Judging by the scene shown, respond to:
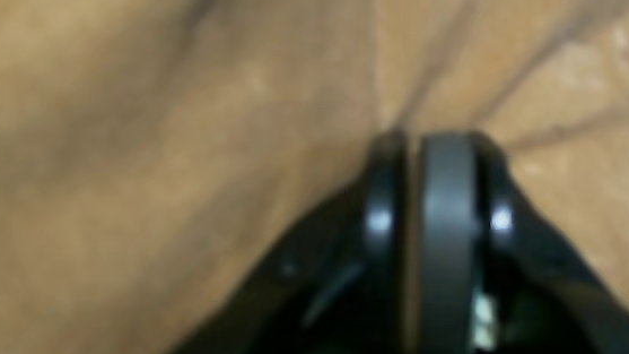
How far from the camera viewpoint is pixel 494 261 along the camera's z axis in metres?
0.094

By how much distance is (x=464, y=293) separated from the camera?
0.095 metres

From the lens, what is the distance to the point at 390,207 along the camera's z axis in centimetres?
9.8

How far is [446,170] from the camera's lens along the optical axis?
0.099m

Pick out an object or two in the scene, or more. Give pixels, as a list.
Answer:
- T-shirt [146,78]

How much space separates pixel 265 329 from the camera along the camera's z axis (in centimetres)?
7.8

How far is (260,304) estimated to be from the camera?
82 millimetres

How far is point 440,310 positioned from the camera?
96 mm

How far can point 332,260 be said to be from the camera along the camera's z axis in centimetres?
9.2
